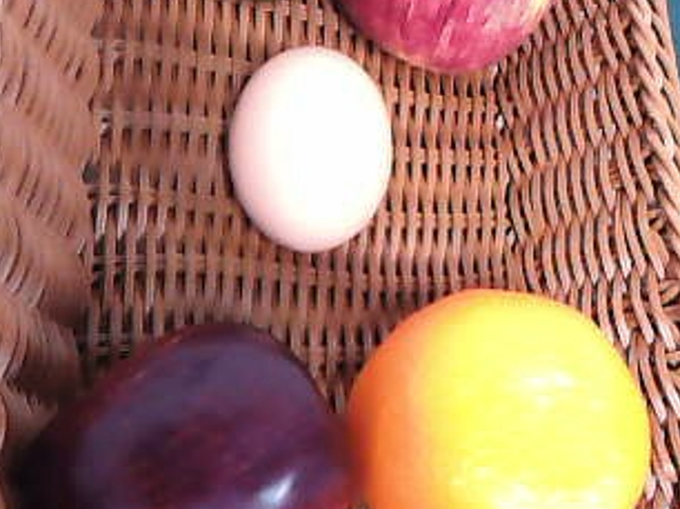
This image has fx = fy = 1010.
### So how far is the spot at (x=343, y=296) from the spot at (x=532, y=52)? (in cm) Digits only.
11

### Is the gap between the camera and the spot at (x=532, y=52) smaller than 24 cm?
no

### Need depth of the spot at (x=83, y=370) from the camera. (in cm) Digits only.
27

